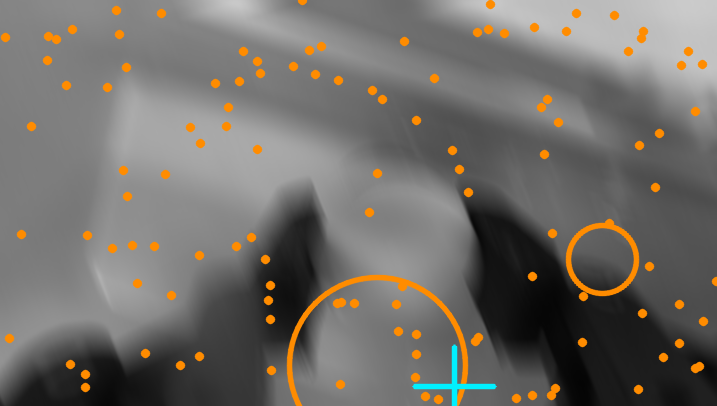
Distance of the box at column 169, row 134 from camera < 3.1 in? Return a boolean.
false

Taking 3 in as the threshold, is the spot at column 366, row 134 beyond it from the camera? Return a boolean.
true

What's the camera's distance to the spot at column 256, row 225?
Around 7.7 in.

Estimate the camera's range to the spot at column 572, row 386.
About 2.6 in.

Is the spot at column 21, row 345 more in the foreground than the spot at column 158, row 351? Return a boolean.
false

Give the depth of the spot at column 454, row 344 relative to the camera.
Close to 7.9 in.

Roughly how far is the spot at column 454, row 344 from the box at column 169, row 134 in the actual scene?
About 7.4 in.

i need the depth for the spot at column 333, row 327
Depth: 8.0 in.

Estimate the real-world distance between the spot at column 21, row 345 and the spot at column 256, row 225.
About 4.4 in.

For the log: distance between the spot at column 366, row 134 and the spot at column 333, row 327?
Estimated: 4.2 in.

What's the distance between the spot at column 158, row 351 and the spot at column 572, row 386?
I get 2.9 in.

